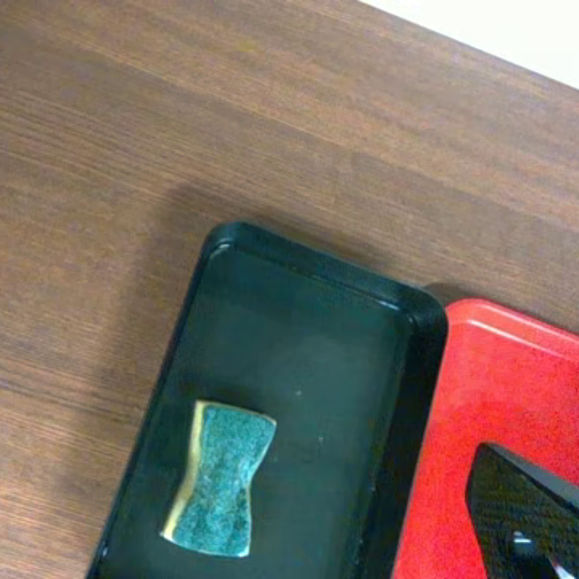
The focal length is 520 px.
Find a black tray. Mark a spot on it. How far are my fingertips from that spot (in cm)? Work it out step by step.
Where the fingertips would meet: pixel (210, 475), depth ≈ 9.5 cm
Black tray: pixel (307, 340), depth ≈ 39.9 cm
Ahead = object depth - fingertip depth = 39.9 - 9.5 = 30.4 cm
Right of the fingertips ≈ 7.1 cm
Down from the fingertips ≈ 0.4 cm
Distance = sqrt(ahead^2 + right^2 + down^2) = sqrt(30.4^2 + 7.1^2 + 0.4^2) = 31.2 cm
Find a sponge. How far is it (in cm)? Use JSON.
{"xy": [208, 525], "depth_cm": 33.6}
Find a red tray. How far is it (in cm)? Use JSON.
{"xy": [541, 393], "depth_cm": 42.3}
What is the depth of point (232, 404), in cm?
37.9
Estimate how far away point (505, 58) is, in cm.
49.4
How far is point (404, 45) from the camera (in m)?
0.477
